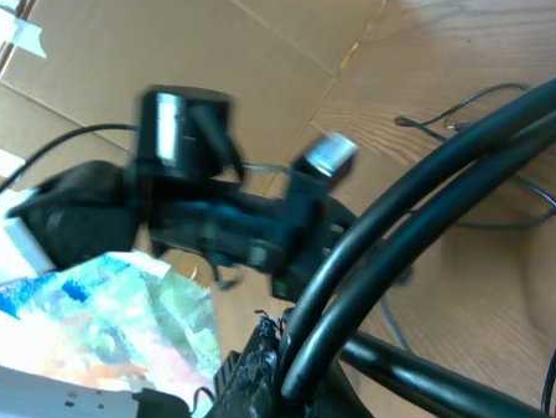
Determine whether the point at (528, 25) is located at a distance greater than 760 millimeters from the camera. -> no
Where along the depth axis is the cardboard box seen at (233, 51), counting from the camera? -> Close to 856 millimeters.
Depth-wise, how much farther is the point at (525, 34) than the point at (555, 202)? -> 128 millimeters.
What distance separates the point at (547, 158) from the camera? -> Depth: 342 millimeters.
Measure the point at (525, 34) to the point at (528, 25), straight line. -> Roughly 12 millimeters in a straight line.
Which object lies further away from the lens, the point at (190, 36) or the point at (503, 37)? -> I think the point at (190, 36).
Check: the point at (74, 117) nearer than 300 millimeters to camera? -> no
